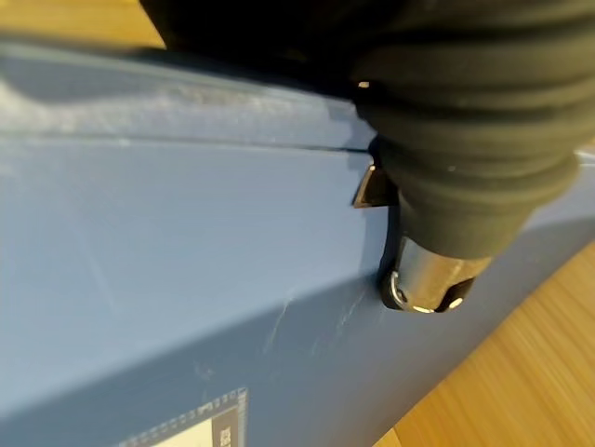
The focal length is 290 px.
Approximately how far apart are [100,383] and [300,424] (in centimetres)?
11.1

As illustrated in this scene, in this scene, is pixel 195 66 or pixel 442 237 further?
pixel 442 237

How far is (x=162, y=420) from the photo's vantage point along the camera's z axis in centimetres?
9.5

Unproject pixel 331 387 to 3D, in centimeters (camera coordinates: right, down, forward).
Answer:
(1.4, 7.4, 14.8)

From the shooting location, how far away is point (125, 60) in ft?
0.143

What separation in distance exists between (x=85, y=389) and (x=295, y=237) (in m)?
0.064

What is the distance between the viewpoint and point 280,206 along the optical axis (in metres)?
0.071

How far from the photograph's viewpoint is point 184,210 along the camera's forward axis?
6.1 centimetres

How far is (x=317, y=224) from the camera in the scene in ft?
0.259

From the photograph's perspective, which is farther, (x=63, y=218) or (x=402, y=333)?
(x=402, y=333)

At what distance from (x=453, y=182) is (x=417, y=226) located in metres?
0.017

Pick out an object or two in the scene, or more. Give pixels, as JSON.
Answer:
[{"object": "empty folder", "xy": [187, 280]}]

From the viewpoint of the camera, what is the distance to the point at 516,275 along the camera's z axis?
18.2 cm

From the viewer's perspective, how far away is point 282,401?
5.05 inches

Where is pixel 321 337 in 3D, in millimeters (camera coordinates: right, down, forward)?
(6, 38, 113)

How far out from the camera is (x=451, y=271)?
81 millimetres

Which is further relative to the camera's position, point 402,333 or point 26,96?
point 402,333

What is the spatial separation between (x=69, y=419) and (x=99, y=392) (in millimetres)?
11
